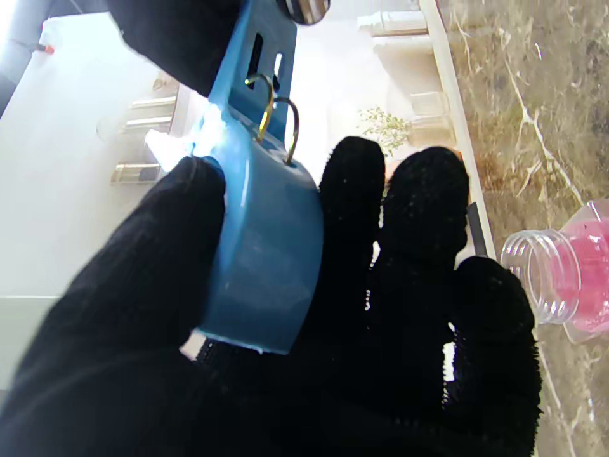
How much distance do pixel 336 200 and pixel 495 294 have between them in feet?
0.170

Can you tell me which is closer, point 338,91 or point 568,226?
point 568,226

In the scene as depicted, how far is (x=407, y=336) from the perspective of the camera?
0.308 feet

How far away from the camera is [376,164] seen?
3.97 inches

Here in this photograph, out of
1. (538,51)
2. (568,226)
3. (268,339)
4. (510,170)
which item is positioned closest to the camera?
(268,339)

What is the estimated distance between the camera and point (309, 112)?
0.807m

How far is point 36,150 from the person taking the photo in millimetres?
839

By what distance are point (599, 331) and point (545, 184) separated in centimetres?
27.2

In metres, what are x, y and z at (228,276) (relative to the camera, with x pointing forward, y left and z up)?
(0.081, 0.018, -0.011)

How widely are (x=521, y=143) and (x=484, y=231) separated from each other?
17.2cm

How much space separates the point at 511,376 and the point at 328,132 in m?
0.724

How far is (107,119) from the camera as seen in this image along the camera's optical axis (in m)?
0.852

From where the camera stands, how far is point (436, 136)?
73.1 centimetres

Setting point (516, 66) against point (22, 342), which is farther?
point (22, 342)

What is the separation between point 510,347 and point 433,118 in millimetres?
730

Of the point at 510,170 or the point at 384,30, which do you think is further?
the point at 384,30

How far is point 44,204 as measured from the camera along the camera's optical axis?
0.770 m

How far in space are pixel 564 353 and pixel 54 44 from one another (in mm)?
1383

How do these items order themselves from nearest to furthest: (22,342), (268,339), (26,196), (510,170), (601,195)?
1. (268,339)
2. (601,195)
3. (510,170)
4. (22,342)
5. (26,196)

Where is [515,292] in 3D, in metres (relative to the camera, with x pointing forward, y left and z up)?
(0.100, -0.059, -0.018)

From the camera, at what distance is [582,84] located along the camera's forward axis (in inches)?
12.91

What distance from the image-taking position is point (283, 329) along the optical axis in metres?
0.091

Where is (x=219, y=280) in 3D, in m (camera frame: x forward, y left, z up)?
(0.081, 0.020, -0.012)
